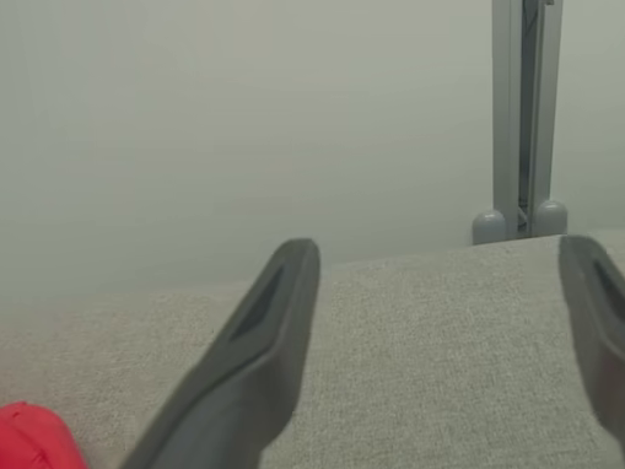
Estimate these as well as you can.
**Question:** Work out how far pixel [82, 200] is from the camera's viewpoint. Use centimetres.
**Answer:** Somewhere near 71.2 centimetres.

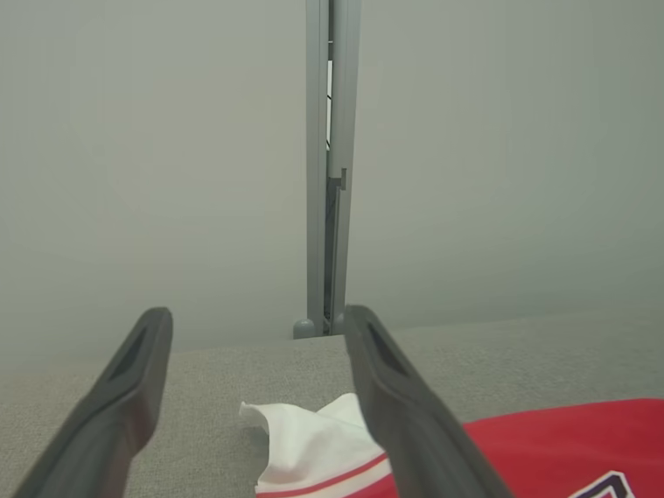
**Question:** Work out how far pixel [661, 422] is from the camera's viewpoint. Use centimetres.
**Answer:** Somewhere near 29.7 centimetres.

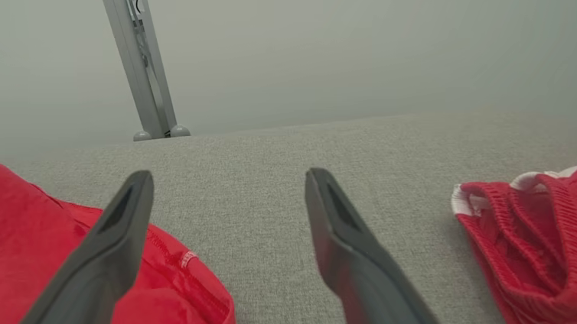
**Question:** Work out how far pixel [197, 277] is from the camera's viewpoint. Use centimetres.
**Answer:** Somewhere near 22.2 centimetres.

